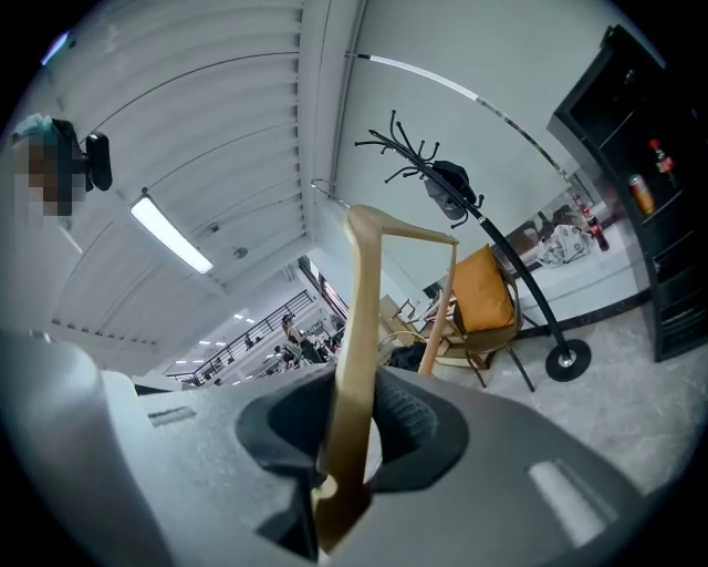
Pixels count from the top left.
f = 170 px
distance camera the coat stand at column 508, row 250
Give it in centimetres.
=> 59.6 centimetres
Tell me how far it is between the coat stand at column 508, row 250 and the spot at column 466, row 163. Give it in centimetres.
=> 71.5 centimetres
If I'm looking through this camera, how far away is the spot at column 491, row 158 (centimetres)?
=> 71.9 centimetres
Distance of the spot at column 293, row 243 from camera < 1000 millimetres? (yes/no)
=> no
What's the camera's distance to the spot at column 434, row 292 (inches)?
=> 80.1 inches
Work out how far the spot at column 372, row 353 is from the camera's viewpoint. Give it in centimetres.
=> 9.7 centimetres
